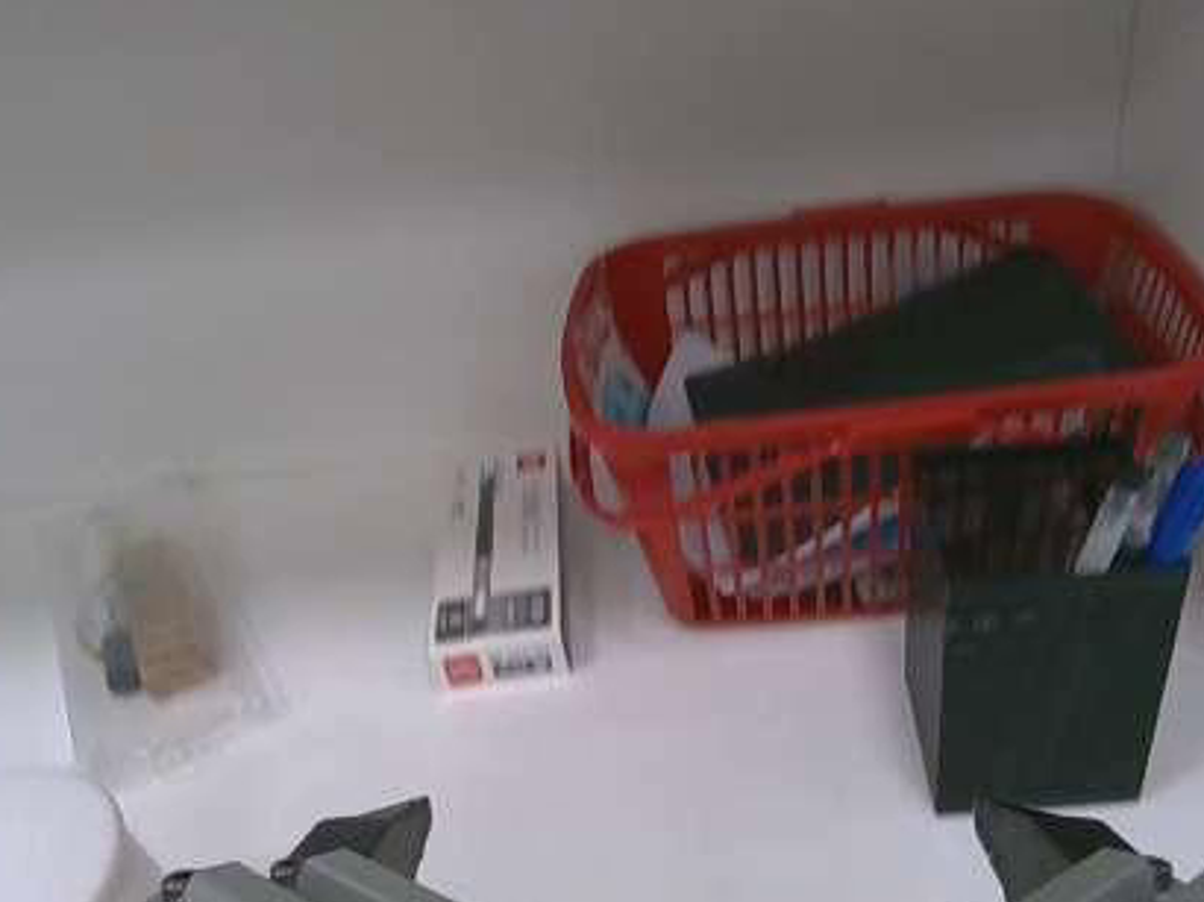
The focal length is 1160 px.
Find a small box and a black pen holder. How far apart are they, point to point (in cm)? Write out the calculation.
Small box: at (497, 562), depth ≈ 51.7 cm
Black pen holder: at (1049, 665), depth ≈ 36.1 cm
Gap in the image plane ≈ 19.6 cm
Depth gap = 51.7 − 36.1 = 15.6 cm
Total distance = √(gap in the image plane² + depth gap²) = √(19.6² + 15.6²) = 25.1 cm
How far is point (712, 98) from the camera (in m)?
0.515
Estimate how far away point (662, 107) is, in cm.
51.7
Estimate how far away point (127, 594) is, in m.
0.545
